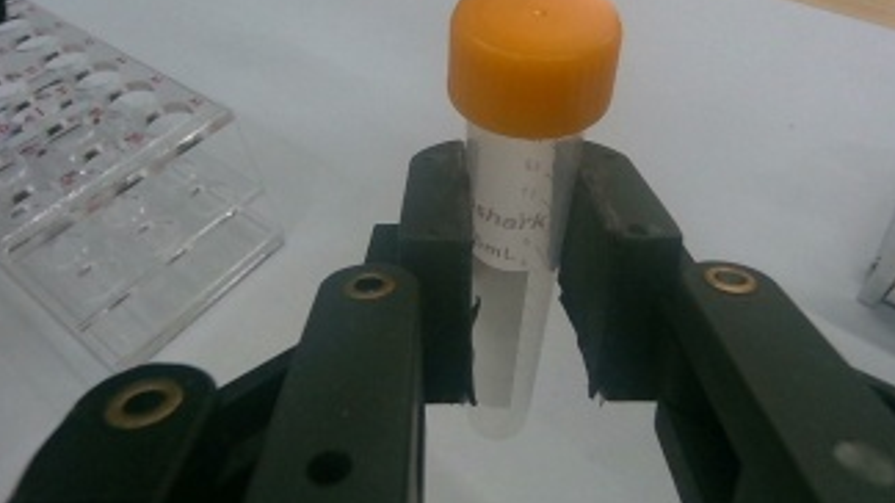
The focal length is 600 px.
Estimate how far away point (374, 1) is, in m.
0.397
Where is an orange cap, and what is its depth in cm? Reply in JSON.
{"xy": [534, 26], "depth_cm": 6.2}
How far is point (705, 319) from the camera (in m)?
0.066
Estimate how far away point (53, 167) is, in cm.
19.3
